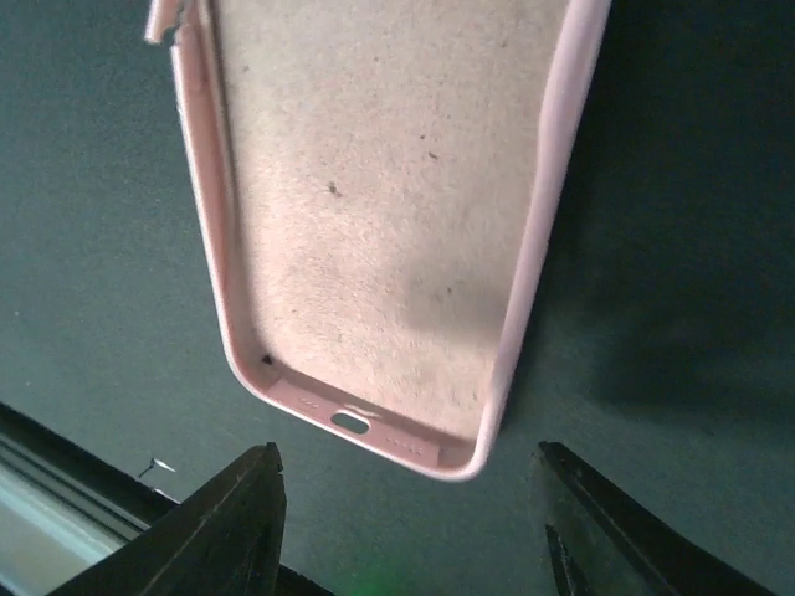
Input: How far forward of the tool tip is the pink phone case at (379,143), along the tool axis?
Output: 2.6 centimeters
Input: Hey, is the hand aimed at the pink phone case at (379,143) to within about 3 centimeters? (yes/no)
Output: no
